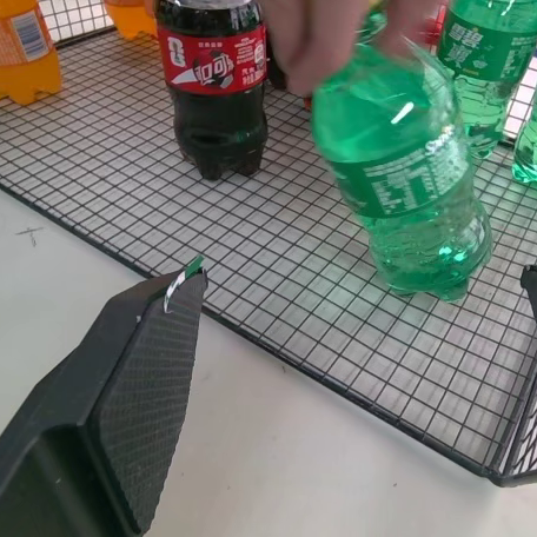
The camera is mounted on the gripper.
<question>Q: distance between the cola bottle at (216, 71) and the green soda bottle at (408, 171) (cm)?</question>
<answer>14.6 cm</answer>
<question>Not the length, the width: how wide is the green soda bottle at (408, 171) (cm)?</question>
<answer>5.6 cm</answer>
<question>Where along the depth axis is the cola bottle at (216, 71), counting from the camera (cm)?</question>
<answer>26.6 cm</answer>
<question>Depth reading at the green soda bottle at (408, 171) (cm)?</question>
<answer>18.3 cm</answer>
